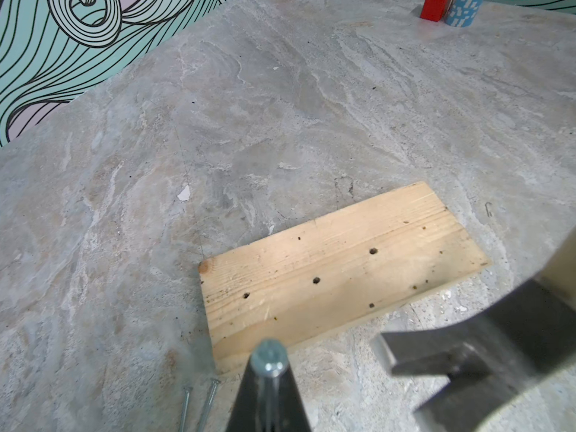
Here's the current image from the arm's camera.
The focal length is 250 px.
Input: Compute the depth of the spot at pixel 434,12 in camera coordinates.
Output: 425 millimeters or so.
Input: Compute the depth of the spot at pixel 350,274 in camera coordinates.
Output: 187 millimeters or so.
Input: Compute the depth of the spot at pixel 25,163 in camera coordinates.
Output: 326 millimeters or so.
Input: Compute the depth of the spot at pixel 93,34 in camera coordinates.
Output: 419 millimeters or so.
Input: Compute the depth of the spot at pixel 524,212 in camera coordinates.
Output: 251 millimeters or so.
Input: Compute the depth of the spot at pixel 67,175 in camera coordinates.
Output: 309 millimeters or so.
